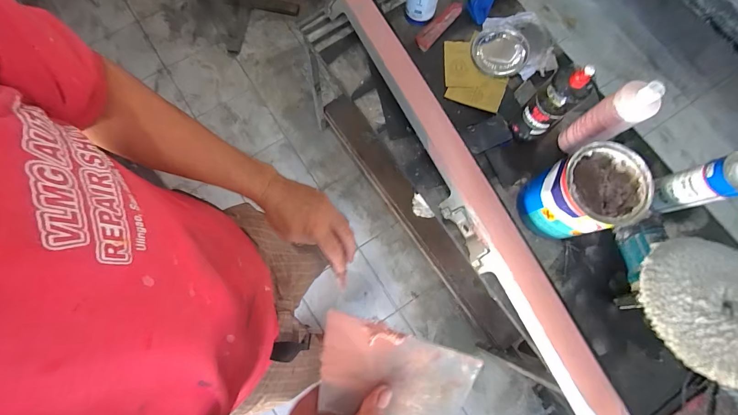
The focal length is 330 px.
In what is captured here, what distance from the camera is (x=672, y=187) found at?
0.782 m

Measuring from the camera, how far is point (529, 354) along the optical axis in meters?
1.275

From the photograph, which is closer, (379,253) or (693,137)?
(379,253)

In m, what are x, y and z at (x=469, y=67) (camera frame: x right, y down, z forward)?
(0.282, -0.395, 0.924)

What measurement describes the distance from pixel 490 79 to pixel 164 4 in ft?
5.823

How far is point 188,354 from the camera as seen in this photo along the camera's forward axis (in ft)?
0.887

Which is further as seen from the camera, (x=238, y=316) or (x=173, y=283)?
(x=238, y=316)

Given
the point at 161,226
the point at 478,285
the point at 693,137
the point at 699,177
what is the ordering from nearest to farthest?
the point at 161,226
the point at 699,177
the point at 478,285
the point at 693,137

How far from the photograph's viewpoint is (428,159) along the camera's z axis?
2.746 ft

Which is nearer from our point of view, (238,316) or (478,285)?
(238,316)

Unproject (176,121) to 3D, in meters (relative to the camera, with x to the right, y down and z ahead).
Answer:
(-0.236, -0.105, 0.400)

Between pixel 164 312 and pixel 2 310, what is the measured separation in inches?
4.08

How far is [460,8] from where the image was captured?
3.063 feet

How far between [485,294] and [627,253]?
0.610 m

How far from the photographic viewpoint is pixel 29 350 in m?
0.161

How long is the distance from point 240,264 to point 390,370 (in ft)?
0.655

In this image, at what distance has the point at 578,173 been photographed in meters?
0.784

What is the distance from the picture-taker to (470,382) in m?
0.289

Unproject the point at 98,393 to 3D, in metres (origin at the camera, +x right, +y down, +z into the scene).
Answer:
(-0.161, 0.111, 0.195)

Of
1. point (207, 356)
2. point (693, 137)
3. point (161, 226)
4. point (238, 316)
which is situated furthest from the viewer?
point (693, 137)

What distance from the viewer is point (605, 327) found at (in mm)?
807

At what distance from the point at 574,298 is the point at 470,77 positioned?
2.113ft

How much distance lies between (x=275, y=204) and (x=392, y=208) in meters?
1.014
